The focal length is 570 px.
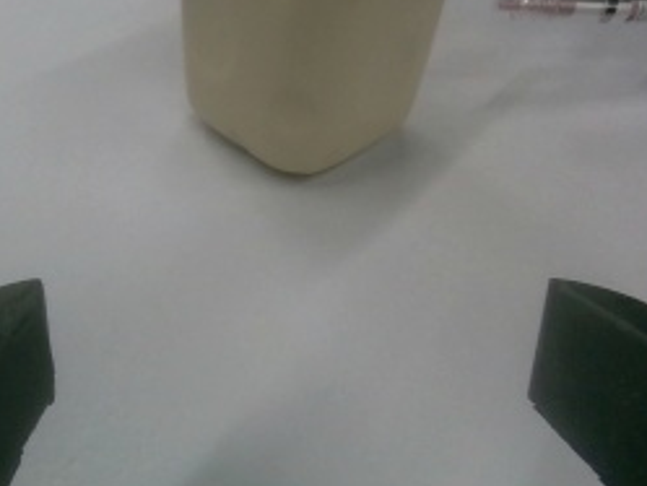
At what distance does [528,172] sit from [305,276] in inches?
4.63

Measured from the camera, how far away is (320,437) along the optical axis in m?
0.158

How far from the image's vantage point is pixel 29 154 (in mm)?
225

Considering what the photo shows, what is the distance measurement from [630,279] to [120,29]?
0.275m

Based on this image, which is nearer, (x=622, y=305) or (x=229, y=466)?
(x=622, y=305)

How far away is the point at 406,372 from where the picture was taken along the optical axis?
17.8 cm

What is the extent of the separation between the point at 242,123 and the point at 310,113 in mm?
32

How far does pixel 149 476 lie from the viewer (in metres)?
0.142

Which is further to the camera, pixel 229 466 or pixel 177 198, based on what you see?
pixel 177 198

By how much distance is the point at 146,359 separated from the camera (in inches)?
6.54

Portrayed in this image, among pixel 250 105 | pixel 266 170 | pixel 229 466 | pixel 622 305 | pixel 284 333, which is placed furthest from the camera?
pixel 266 170

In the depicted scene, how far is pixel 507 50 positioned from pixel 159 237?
0.236m

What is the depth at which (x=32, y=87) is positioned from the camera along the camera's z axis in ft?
0.852

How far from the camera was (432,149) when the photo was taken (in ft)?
0.861

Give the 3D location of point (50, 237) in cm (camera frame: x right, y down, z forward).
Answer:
(-9.9, -0.2, 19.4)

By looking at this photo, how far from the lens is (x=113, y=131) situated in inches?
9.55

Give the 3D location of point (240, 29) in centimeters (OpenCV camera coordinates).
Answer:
(-2.9, -7.4, 19.7)
